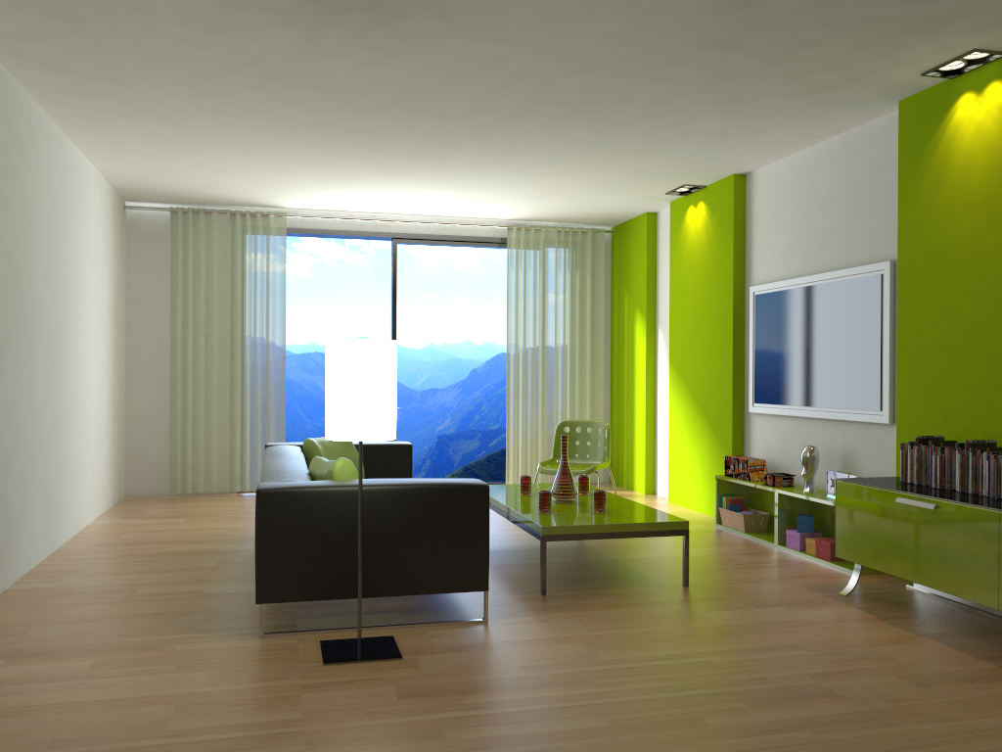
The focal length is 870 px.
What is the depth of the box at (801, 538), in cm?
550.4
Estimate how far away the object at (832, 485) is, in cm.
513.5
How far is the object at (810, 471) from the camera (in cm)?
550.5
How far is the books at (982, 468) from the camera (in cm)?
399.1
